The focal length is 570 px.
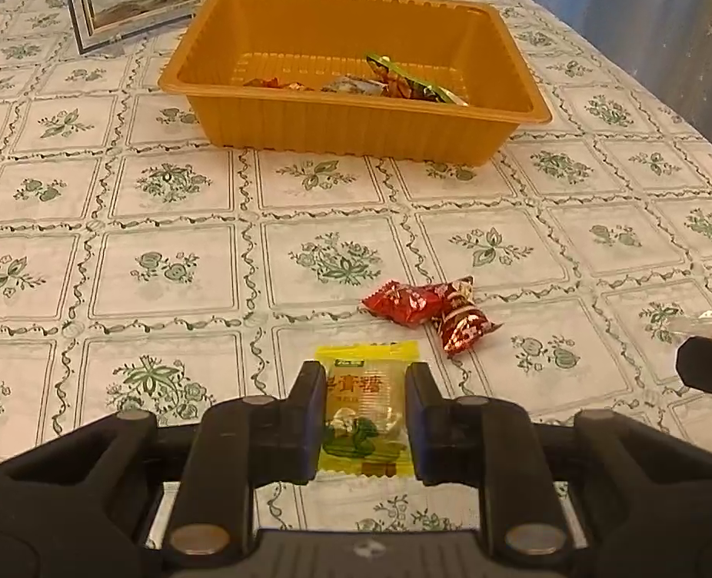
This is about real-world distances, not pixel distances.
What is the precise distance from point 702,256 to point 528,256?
0.484ft

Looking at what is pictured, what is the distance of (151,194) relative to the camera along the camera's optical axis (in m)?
0.370

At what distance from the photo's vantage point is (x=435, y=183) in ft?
1.335

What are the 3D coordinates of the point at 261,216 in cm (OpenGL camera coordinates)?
(-6.1, 4.6, -36.6)

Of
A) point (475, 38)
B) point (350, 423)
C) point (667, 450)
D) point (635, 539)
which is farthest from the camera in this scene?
point (475, 38)

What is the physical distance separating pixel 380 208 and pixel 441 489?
20.0 cm

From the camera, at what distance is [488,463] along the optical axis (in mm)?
82

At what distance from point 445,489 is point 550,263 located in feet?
0.577

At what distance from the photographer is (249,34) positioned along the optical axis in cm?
50.6

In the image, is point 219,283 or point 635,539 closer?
point 635,539

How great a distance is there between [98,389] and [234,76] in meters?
0.329

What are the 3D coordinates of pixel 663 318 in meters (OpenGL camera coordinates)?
(0.194, -0.022, -0.328)

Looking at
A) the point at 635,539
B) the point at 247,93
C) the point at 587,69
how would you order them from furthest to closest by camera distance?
the point at 587,69 > the point at 247,93 > the point at 635,539

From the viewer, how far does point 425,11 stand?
1.626ft

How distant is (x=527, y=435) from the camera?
0.089 m

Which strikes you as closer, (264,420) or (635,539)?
(635,539)

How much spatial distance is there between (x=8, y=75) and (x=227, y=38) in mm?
235

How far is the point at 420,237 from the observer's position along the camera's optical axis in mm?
364

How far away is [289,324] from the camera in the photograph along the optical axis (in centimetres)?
30.6

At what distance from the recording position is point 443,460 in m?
0.098

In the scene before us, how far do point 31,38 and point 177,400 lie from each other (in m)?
0.517

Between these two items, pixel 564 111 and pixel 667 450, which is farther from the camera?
pixel 564 111

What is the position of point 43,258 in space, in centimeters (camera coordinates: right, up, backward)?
(-19.3, 1.5, -31.8)
